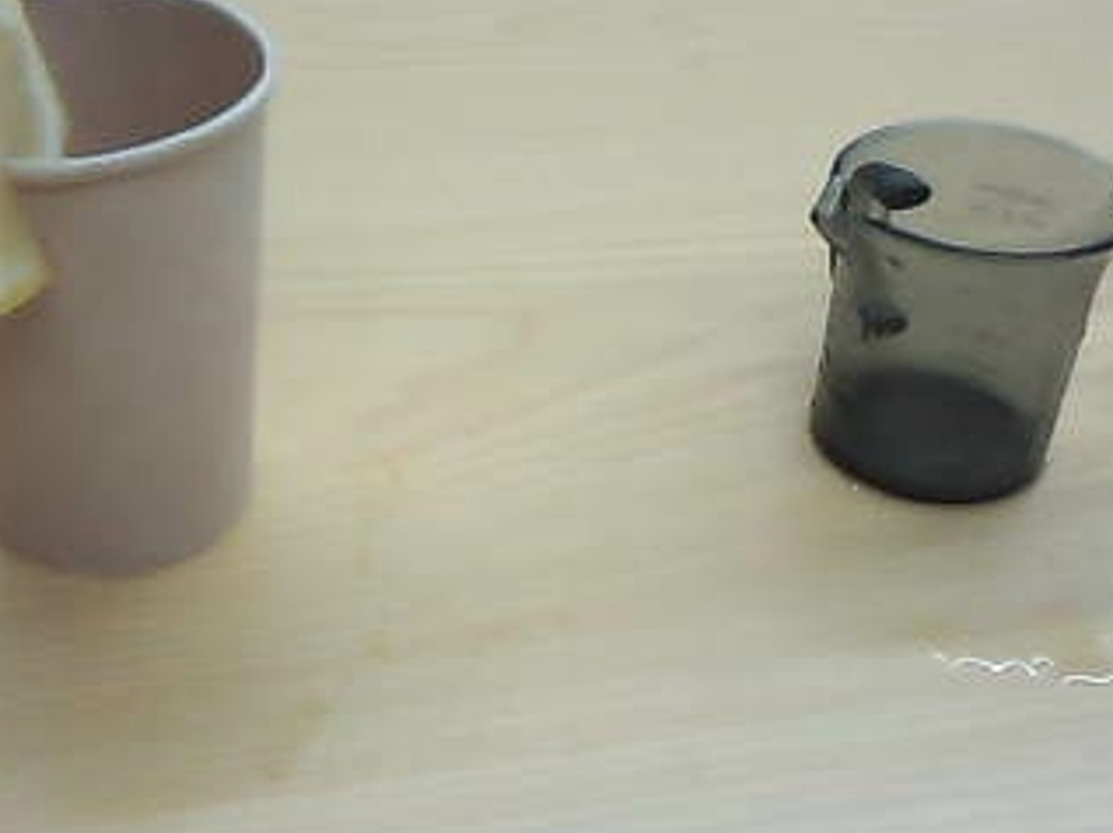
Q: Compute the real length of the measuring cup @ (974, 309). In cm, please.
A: Around 8.1cm, longest side.
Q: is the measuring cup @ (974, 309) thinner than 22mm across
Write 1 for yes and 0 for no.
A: 0
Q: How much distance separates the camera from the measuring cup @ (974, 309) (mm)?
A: 301mm or so.
